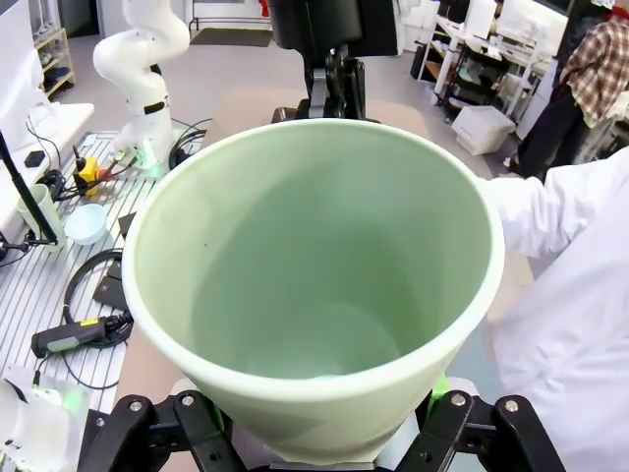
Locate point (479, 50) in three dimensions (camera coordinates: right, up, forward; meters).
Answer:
(1.273, 1.539, 2.342)

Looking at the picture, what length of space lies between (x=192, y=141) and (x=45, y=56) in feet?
9.12

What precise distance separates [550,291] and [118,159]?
40.24 inches

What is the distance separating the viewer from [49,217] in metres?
0.64

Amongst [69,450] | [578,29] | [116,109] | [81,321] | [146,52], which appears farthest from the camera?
[116,109]

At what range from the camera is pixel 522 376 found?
455 millimetres

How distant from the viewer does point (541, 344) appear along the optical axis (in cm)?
43.8

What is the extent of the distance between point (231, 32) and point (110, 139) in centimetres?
343.9

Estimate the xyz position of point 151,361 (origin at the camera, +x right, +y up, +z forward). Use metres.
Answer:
(-0.244, -0.171, 0.465)

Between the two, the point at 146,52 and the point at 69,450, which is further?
the point at 146,52

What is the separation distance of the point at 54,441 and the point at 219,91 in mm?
2777

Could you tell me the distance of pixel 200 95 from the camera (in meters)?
2.60

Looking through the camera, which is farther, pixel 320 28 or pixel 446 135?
pixel 446 135

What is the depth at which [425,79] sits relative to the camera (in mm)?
3289

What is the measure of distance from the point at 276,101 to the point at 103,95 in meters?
2.55

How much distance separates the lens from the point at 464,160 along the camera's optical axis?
8.106ft

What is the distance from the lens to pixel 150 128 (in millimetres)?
843

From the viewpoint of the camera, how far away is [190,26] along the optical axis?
11.636ft

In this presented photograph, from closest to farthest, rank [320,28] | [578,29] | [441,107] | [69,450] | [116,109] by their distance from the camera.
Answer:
[320,28] < [69,450] < [578,29] < [116,109] < [441,107]

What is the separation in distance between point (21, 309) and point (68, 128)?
0.64m

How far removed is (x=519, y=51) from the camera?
8.386ft

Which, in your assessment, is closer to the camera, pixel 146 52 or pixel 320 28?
pixel 320 28

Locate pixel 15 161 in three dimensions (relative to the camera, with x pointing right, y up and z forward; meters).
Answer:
(-0.935, 0.255, 0.789)
